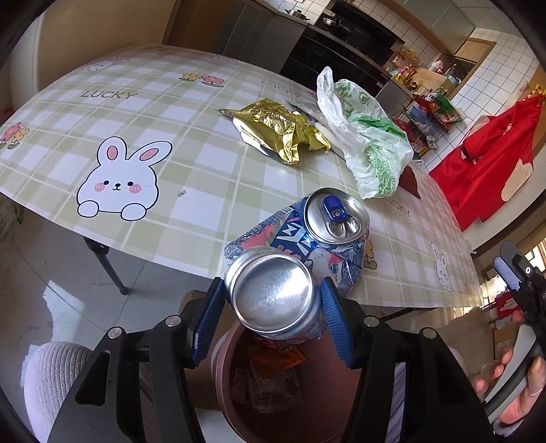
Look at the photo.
From where the picture was taken, the point at (115, 222) is about 115 mm away.
From the viewpoint of this photo, the point at (233, 188) is 175 mm away.
Of the two, the point at (195, 294) and the point at (372, 304), the farther is the point at (195, 294).
The point at (309, 259) sits 140 mm from the camera.
Relative to the camera, the point at (348, 188) sits at a depth of 259 mm.
The picture puts the point at (439, 161) at a depth of 1155 mm.
